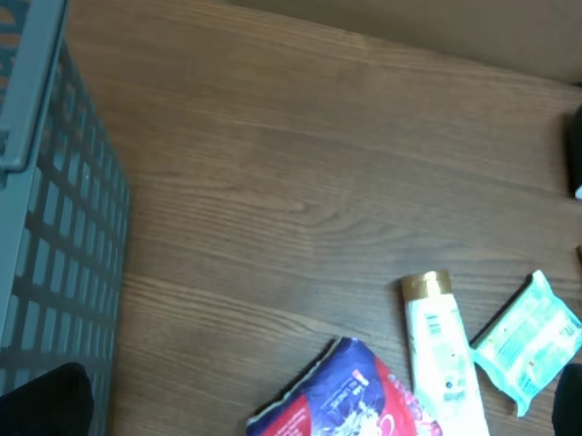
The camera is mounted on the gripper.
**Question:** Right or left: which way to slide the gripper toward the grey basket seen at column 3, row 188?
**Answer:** left

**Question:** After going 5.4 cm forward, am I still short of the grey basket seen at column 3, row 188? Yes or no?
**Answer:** Yes.

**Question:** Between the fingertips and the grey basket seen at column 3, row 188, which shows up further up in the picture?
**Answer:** The grey basket seen at column 3, row 188.

